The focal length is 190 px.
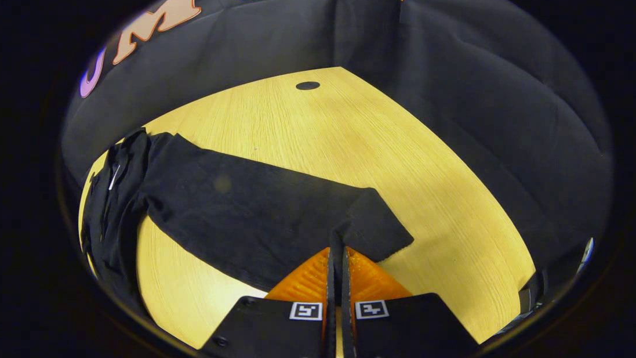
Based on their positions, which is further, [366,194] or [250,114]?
[250,114]

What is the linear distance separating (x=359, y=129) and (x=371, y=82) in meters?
0.52

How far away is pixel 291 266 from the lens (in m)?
0.14

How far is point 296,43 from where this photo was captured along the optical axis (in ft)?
1.42

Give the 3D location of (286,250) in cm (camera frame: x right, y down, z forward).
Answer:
(-2.8, 6.8, 15.0)

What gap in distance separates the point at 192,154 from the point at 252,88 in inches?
10.73

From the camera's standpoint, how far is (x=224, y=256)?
5.69 inches

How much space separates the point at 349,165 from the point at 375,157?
36mm

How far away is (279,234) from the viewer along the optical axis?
0.16 metres

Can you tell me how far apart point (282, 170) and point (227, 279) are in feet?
0.47

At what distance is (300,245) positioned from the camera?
153mm

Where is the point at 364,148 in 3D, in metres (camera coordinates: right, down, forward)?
(0.058, -0.043, 0.229)

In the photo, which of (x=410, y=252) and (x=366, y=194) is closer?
(x=410, y=252)

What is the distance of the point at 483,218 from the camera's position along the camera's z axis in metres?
0.15

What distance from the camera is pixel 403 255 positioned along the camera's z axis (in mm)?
140

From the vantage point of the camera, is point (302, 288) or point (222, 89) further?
point (222, 89)

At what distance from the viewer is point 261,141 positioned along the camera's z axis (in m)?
0.25
